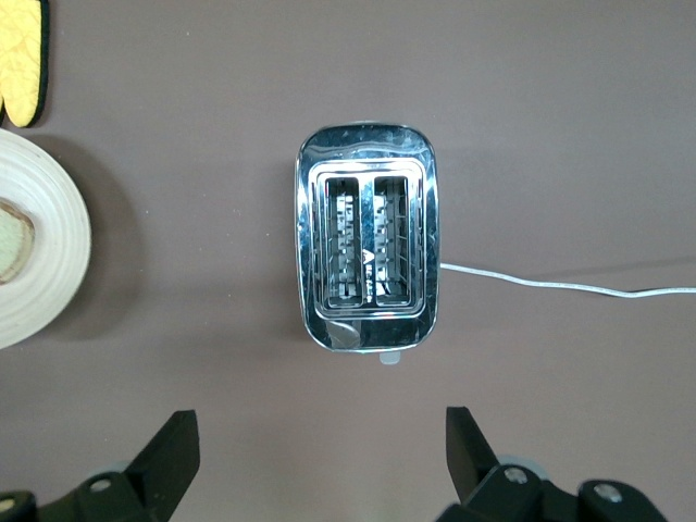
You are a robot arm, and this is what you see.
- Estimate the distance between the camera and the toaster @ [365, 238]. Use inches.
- Approximately 18.1 in.
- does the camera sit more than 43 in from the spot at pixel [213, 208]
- No.
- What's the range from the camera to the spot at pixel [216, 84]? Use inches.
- Looks like 23.6 in.
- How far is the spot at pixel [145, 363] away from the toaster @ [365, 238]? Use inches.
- It comes to 16.4 in.
